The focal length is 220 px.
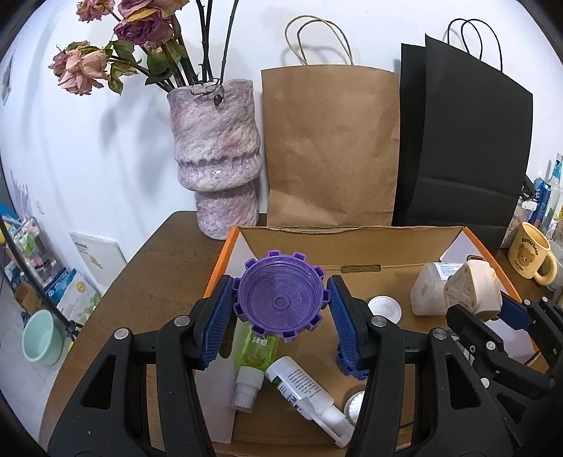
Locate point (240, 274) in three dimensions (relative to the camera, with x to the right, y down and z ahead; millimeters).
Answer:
(-43, 55, 223)

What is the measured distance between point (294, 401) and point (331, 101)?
0.335 m

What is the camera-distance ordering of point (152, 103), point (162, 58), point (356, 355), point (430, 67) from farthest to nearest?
point (152, 103) → point (162, 58) → point (430, 67) → point (356, 355)

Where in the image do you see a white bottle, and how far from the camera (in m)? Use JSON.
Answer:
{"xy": [299, 383], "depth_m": 0.134}

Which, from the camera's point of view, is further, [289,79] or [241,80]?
[289,79]

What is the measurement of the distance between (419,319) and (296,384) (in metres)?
0.165

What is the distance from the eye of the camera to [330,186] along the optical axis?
30.8cm

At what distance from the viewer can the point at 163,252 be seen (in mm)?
319

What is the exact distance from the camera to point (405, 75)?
21.9cm

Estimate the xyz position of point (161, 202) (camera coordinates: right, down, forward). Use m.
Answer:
(-0.281, -0.048, 0.457)

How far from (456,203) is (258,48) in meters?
0.389

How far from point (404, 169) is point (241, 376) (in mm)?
318

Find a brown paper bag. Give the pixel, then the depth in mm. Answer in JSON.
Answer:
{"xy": [331, 148], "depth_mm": 283}

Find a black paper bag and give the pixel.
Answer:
[468, 148]

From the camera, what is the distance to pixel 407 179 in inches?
10.34

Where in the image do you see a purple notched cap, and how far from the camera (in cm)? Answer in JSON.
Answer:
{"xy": [282, 304], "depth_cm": 11.2}

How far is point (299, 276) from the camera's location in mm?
120

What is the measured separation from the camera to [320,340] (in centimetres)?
19.5

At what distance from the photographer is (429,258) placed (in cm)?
26.4

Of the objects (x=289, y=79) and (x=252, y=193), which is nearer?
(x=289, y=79)

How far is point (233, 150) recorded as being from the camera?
25.9 centimetres

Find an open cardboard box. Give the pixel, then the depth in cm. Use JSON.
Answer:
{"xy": [352, 234], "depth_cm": 24.9}

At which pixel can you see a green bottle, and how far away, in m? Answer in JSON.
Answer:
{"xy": [259, 348], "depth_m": 0.162}
